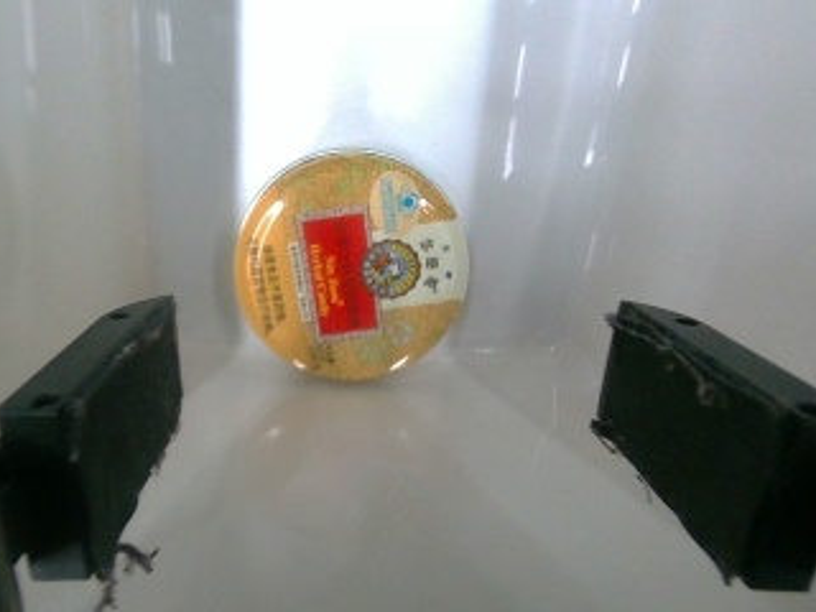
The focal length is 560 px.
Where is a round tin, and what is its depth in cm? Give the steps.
Location: (353, 263)
Edges: (270, 346), (432, 184)
Size in the image = sqrt((432 - 270)^2 + (346 - 184)^2) = 229 px
Actual size: about 6.8 cm
Depth = focal length * actual size / size in the image = 560 * 6.8 / 229 = 16.6 cm
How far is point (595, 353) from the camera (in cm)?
20.6
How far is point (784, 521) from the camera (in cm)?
6.6
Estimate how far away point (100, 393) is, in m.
0.071
